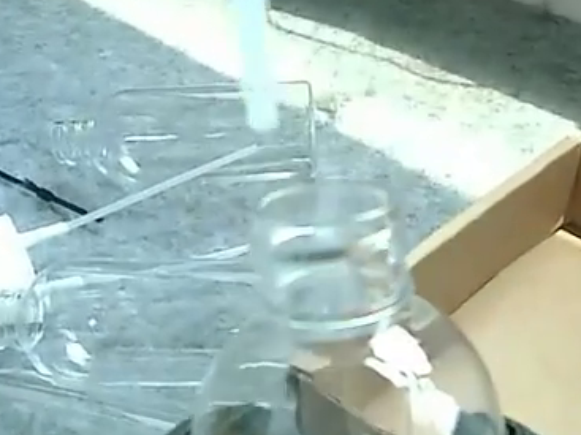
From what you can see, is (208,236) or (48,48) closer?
(208,236)

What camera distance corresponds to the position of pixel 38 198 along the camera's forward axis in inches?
12.82

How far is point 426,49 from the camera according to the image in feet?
1.363

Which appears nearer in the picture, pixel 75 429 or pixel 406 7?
pixel 75 429

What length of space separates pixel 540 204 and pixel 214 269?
0.426 feet

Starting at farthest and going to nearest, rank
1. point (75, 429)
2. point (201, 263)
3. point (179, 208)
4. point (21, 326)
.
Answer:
point (179, 208), point (201, 263), point (21, 326), point (75, 429)

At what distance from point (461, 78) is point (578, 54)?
0.254 ft

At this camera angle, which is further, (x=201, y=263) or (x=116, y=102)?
(x=116, y=102)

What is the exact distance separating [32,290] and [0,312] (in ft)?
0.047

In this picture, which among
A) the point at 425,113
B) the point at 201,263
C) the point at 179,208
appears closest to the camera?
the point at 201,263

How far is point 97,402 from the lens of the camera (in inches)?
9.50

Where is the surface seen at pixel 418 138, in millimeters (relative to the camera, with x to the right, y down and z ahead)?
(63, -39, 349)

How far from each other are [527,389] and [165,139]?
0.210 m

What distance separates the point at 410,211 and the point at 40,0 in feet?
0.958

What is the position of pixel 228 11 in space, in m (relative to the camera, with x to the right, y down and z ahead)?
(-0.036, -0.125, 0.458)

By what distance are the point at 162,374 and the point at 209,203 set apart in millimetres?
92

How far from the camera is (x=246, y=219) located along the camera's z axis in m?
0.308

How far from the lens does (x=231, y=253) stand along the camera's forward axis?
29.2 cm

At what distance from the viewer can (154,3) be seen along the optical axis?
46.7cm

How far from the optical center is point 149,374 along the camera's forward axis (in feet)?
0.816

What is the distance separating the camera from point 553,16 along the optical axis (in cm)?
44.4

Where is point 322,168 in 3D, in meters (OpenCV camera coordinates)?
(0.015, -0.023, 0.333)

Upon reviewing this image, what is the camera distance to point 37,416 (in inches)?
9.39
